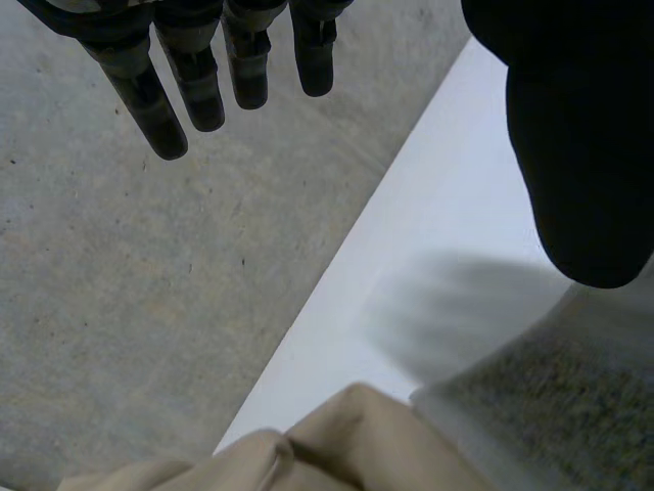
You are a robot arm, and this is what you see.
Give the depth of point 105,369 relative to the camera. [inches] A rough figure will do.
It's about 19 inches away.
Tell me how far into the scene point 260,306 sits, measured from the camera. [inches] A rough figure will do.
It's about 21 inches away.
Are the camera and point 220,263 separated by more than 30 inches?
No
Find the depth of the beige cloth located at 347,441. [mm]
The beige cloth located at 347,441 sits about 163 millimetres away.
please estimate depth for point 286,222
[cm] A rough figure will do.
Estimated at 53 centimetres.
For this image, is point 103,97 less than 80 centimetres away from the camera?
Yes
